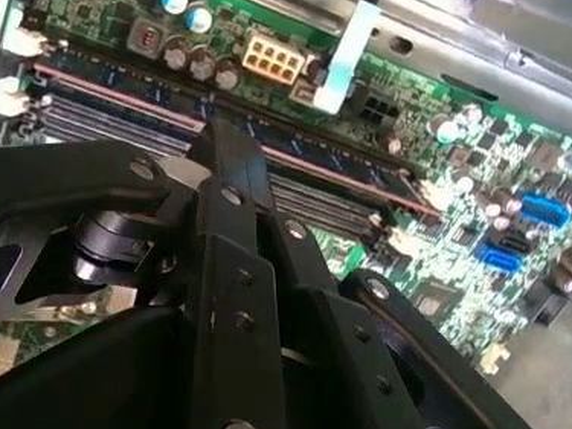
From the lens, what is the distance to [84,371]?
0.07 meters

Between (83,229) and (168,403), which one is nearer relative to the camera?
(168,403)

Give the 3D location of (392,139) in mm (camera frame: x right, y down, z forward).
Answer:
(36, -26, 214)

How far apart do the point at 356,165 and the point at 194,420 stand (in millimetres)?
152

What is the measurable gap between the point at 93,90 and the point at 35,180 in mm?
92

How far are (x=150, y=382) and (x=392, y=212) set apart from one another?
170 mm

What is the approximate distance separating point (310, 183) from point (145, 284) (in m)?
0.12

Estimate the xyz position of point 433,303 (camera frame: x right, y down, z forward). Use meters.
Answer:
(0.062, 0.037, 0.269)

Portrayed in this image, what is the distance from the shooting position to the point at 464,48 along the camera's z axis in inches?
9.00

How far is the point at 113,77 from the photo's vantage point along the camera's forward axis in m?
0.18

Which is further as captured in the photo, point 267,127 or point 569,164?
point 569,164

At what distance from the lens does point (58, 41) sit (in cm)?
18.1

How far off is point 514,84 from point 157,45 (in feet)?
0.45

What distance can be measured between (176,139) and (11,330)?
113mm

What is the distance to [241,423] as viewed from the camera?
2.63 inches

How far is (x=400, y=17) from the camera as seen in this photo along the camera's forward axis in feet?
0.72

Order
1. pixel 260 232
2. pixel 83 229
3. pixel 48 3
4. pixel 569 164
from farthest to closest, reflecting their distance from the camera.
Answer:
1. pixel 569 164
2. pixel 48 3
3. pixel 260 232
4. pixel 83 229

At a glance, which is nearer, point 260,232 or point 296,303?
point 296,303

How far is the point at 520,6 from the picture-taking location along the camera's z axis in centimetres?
19.5

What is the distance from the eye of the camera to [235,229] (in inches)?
4.18

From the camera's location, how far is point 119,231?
10.2cm

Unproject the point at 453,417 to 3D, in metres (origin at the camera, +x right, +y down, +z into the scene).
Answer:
(0.026, 0.032, 0.101)

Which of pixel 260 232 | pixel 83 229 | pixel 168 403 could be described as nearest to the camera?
pixel 168 403
